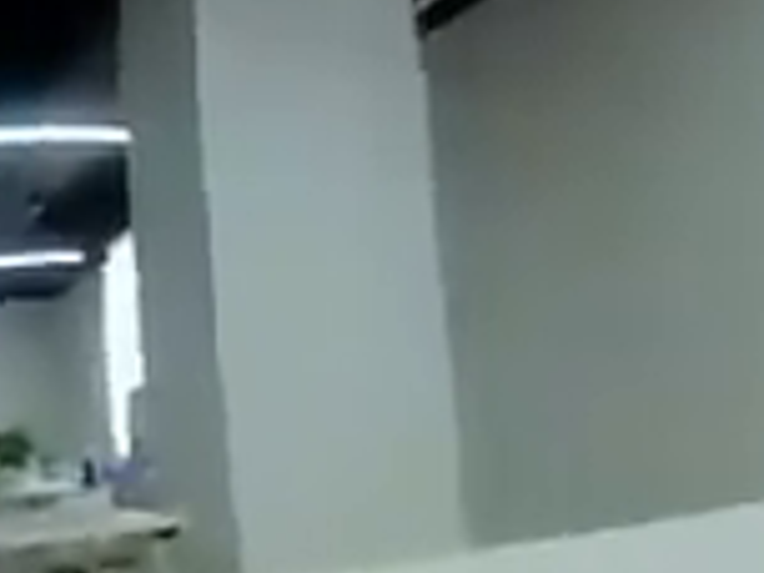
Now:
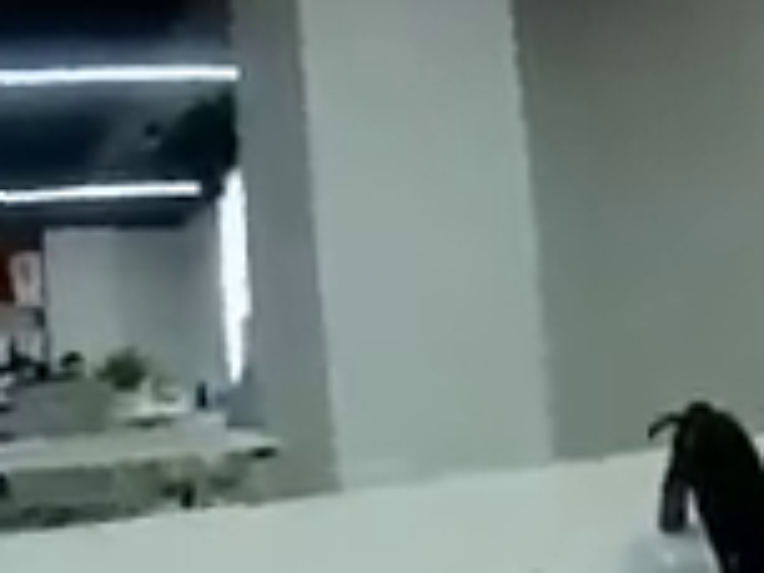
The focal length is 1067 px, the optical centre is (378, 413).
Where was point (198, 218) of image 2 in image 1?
[80, 289]
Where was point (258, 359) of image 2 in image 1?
[150, 434]
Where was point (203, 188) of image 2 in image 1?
[86, 257]
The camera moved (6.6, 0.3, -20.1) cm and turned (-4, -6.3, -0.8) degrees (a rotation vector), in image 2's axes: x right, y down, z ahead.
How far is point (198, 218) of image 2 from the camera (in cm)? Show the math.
Match in image 1: (80, 289)
Lens distortion: too large to triangulate
Depth by eye ≈ 525.7 cm
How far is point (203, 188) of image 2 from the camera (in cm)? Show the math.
Match in image 1: (86, 257)
Lens distortion: too large to triangulate
Depth by eye ≈ 525.4 cm
